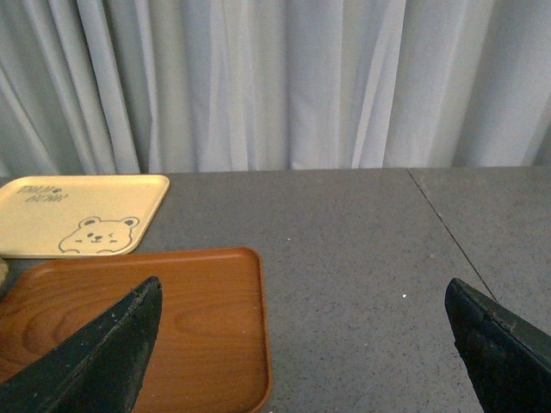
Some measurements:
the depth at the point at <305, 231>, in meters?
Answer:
0.520 meters
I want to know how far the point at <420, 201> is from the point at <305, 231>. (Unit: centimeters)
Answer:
22.1 centimeters
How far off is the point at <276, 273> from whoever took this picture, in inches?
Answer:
17.5 inches
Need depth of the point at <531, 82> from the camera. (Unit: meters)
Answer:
0.582 meters
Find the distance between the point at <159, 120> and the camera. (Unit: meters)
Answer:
0.632 meters
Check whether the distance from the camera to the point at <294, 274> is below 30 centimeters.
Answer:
no
